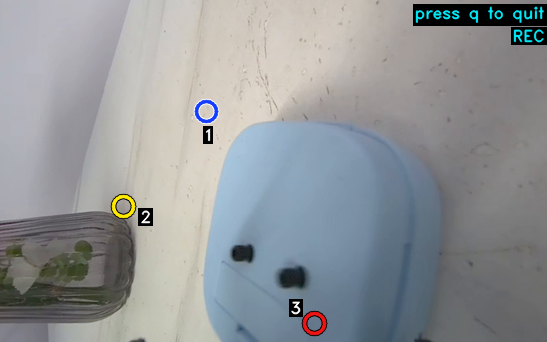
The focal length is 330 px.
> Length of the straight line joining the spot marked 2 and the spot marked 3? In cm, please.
33.0 centimeters.
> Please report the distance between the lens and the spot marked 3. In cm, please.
10.0 centimeters.
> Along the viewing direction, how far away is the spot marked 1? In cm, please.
25.1 centimeters.
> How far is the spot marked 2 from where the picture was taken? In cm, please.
37.6 centimeters.
